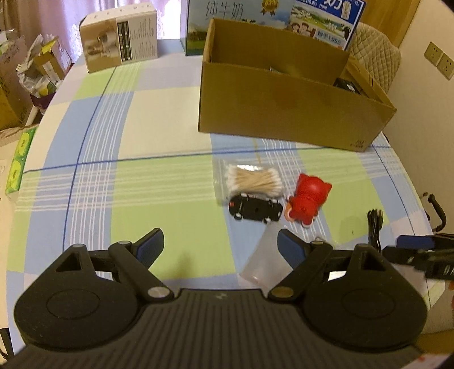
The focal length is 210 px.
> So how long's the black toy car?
Looks like 2.6 in.
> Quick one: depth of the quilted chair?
Its depth is about 21.4 in.
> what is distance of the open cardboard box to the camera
11.3 in.
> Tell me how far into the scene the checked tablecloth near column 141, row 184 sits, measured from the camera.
About 10.6 in from the camera.
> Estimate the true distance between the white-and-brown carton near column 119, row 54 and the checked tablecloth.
approx 13.7 in
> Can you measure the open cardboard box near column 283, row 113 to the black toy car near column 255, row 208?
5.7 in or so.
